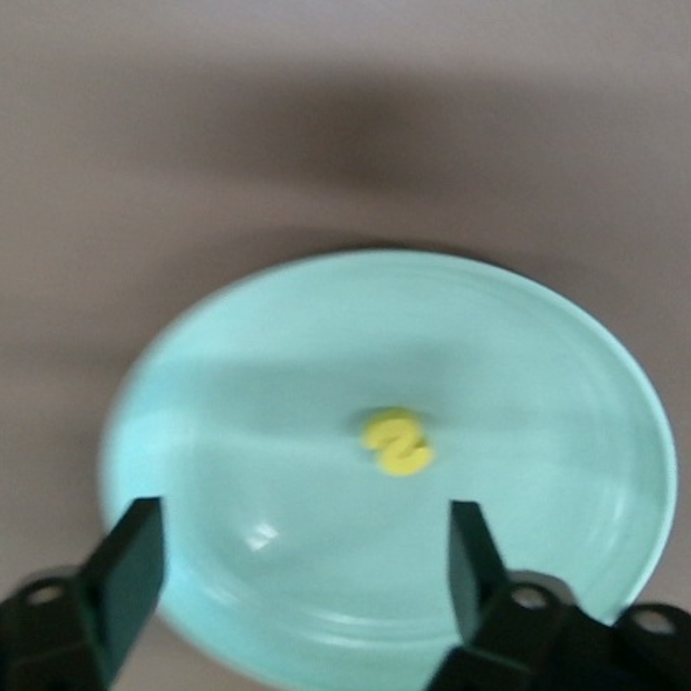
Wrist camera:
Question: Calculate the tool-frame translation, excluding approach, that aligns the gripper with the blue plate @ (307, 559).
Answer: 0.7 centimeters left, 5.7 centimeters down

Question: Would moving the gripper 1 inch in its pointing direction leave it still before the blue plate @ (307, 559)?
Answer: yes

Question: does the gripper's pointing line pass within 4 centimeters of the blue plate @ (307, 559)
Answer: no

